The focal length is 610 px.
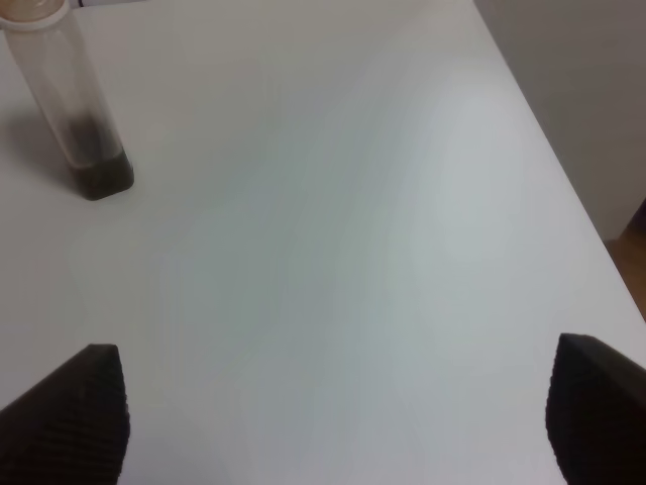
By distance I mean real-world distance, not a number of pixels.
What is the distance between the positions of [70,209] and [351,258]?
20.8 centimetres

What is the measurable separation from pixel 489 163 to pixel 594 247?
0.333ft

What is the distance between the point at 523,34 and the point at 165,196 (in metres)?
0.543

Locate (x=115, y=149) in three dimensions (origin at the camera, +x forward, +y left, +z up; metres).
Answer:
(0.436, 0.146, 0.069)

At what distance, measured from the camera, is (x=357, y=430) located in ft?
1.122

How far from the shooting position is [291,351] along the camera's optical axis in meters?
0.373

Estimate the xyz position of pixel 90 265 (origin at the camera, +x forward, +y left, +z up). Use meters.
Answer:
(0.414, 0.156, -0.013)

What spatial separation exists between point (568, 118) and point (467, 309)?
62.2 centimetres

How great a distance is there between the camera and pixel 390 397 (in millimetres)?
354

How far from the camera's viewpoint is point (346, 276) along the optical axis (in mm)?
408

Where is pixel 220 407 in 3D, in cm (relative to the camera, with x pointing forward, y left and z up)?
(35.0, 5.8, -9.2)

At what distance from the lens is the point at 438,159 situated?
0.479 m

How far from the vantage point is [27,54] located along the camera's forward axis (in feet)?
1.191

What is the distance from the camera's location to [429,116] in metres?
0.510

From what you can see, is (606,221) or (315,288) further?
(606,221)

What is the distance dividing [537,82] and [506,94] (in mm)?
352

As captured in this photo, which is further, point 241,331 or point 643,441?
point 241,331

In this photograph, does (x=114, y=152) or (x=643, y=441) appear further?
(x=114, y=152)

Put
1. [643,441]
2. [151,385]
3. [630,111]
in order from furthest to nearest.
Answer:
[630,111], [151,385], [643,441]

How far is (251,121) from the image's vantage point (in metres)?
0.507

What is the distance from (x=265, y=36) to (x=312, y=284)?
0.291m

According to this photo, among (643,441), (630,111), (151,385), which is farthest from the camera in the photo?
(630,111)

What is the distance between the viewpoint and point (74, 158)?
1.396 ft
